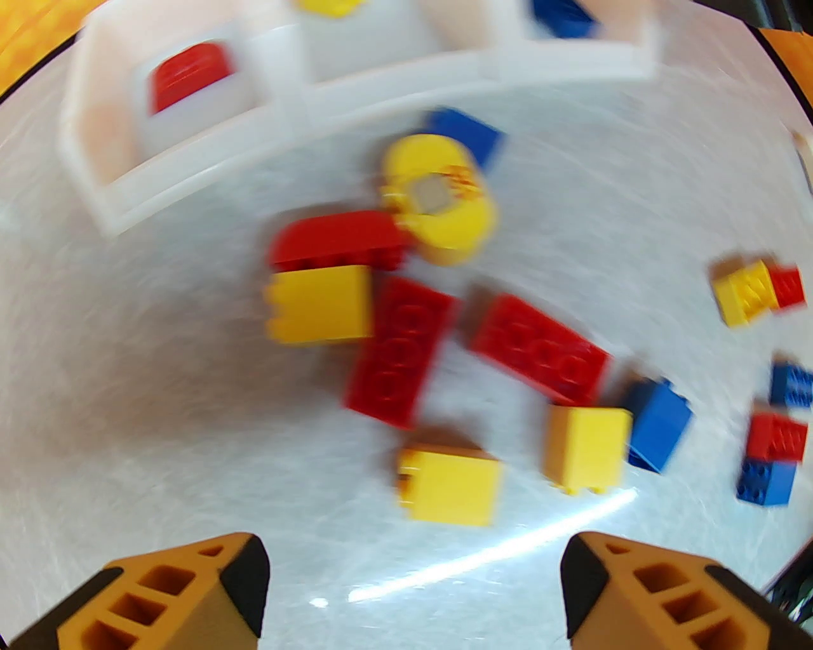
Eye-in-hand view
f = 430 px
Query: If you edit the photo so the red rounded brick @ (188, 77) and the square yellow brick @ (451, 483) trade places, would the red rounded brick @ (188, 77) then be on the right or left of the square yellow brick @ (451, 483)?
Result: Right
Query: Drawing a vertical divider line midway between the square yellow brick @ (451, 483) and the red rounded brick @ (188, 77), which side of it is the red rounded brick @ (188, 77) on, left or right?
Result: Left
